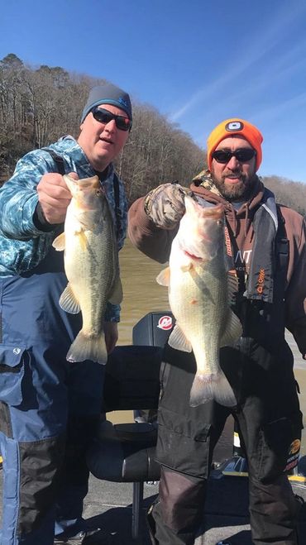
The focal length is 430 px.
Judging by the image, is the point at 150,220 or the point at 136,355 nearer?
the point at 150,220

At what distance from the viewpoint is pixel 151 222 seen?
2697 mm

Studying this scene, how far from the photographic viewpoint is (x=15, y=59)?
56094 millimetres

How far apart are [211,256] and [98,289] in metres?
0.59

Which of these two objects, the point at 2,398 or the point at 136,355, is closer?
the point at 2,398

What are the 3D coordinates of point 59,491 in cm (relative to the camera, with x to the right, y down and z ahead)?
(-69, 162, 321)

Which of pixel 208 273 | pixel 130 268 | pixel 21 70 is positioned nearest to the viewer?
pixel 208 273

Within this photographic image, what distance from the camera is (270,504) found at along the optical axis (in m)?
2.74

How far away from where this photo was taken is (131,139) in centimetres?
6328

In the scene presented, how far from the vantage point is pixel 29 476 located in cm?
251

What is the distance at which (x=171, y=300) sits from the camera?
219 centimetres

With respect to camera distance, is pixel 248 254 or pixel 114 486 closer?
pixel 248 254

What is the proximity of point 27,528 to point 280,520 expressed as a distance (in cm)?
155

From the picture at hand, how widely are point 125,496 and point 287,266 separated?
2.36 metres

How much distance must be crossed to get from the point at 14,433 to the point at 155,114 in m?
73.4

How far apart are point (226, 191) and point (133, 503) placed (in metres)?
2.27

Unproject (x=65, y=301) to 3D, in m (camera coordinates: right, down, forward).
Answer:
(-0.45, 0.15, 2.24)

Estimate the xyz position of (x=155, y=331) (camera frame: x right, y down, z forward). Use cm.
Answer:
(3, 58, 429)

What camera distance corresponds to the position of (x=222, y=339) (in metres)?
2.30

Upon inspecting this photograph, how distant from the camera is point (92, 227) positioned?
2041 mm

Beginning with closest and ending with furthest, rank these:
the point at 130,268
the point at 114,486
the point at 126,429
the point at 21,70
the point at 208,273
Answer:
1. the point at 208,273
2. the point at 126,429
3. the point at 114,486
4. the point at 130,268
5. the point at 21,70

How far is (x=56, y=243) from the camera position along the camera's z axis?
2.13 meters

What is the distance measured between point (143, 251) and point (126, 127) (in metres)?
0.83
